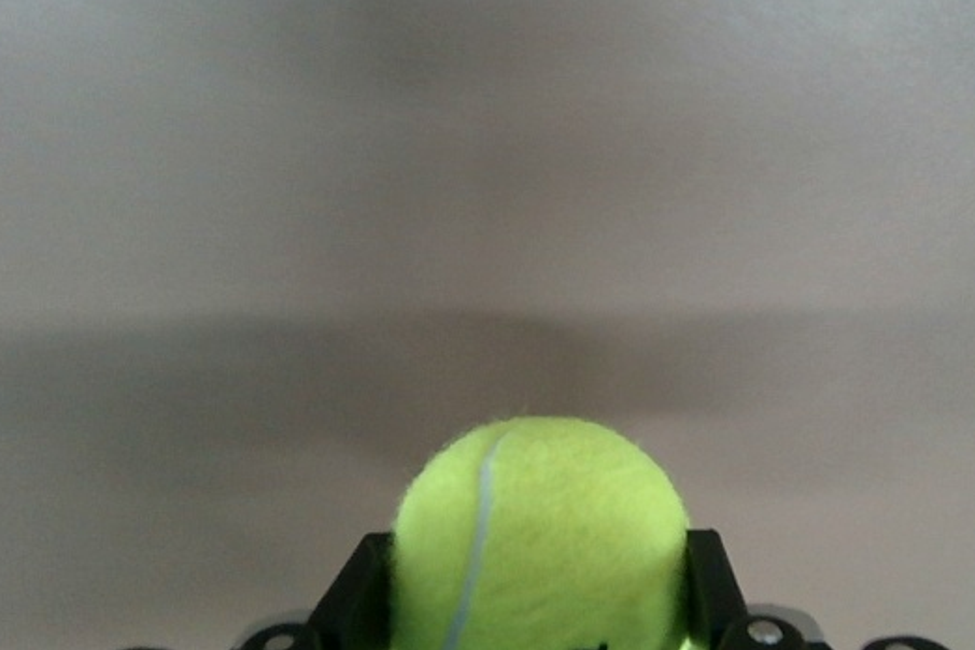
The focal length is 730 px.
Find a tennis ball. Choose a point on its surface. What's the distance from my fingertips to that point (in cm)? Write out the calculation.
Where the fingertips would meet: at (541, 561), depth ≈ 16.4 cm
Tennis ball: at (540, 529), depth ≈ 11.8 cm
Forward = object depth − fingertip depth = 11.8 − 16.4 = -4.6 cm
Right of the fingertips ≈ 0.3 cm
Down from the fingertips ≈ -2.2 cm
Total distance = √(forward² + right² + down²) = √((-4.6)² + 0.3² + (-2.2)²) = 5.1 cm
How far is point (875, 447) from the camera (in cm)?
23.3
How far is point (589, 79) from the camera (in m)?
0.189
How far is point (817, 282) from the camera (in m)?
0.210
